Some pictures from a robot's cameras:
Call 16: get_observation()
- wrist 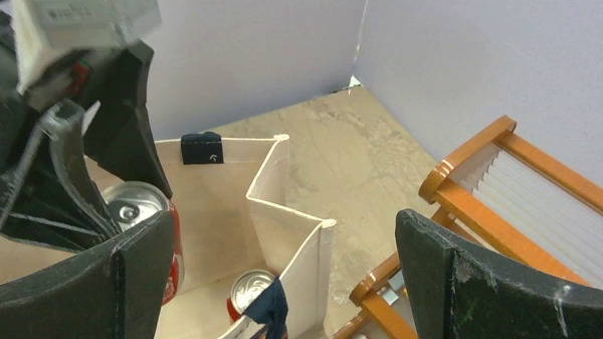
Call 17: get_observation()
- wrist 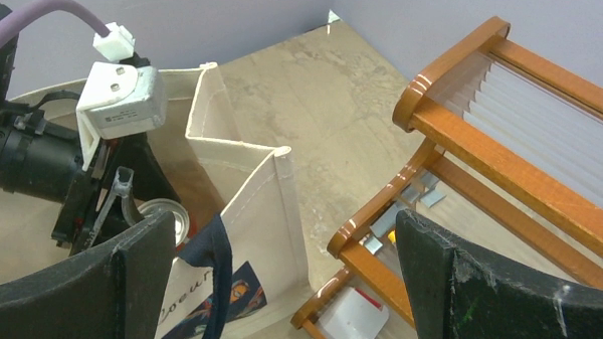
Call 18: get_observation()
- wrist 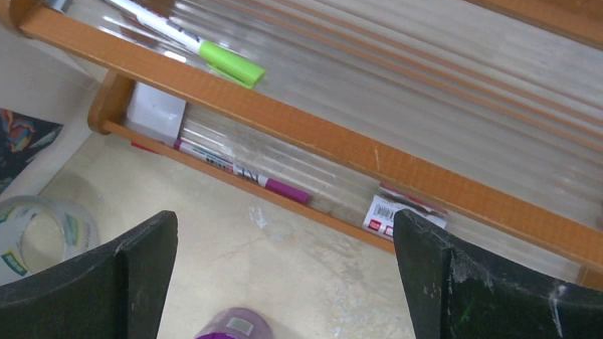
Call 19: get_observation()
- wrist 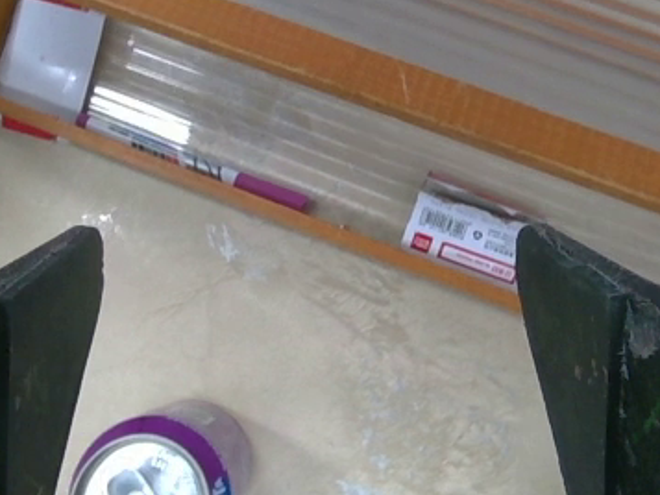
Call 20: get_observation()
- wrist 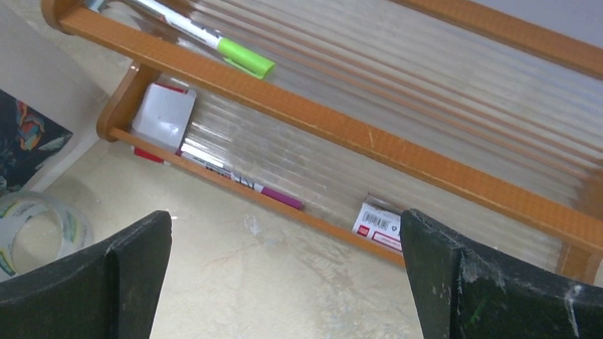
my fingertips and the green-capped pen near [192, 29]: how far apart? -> approximately 0.188 m
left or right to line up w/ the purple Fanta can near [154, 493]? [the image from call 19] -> left
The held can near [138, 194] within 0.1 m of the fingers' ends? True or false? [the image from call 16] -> false
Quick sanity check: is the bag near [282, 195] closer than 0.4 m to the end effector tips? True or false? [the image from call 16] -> true
